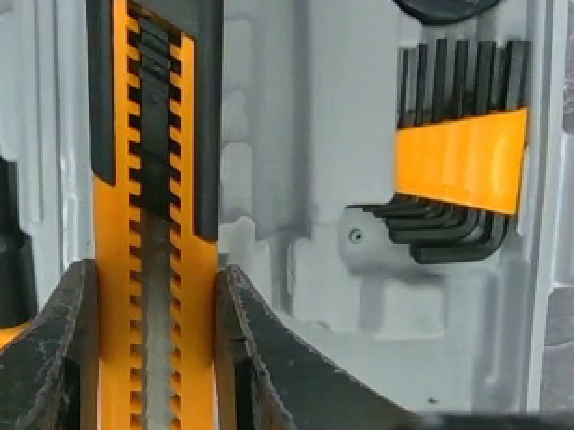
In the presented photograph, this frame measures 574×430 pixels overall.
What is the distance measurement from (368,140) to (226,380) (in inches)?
4.03

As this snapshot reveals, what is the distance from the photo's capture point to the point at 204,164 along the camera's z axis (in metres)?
0.133

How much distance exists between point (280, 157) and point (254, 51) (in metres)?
0.029

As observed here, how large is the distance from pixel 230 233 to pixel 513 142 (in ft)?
0.261

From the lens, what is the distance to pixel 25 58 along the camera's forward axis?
168 millimetres

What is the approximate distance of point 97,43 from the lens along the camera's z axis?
0.416 feet

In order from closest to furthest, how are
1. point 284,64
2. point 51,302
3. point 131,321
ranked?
point 51,302, point 131,321, point 284,64

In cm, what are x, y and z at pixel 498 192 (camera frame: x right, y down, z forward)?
(5.6, -0.6, 20.7)

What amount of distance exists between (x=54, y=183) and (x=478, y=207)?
0.113 m

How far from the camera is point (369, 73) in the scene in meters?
0.195

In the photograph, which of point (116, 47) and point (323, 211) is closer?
point (116, 47)

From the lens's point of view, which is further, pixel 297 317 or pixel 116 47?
pixel 297 317

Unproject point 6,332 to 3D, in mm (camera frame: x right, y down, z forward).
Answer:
(-71, 30, 177)

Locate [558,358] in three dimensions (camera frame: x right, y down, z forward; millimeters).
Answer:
(83, 45, 244)

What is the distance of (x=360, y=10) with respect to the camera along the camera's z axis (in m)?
0.191

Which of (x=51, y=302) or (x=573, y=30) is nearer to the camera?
(x=51, y=302)

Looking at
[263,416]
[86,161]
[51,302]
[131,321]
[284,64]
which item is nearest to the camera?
[263,416]

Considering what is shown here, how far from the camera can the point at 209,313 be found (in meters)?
0.143

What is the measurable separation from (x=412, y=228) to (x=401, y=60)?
45mm

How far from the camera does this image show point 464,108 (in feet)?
0.672

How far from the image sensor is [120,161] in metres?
0.130

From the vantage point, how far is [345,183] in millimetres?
198
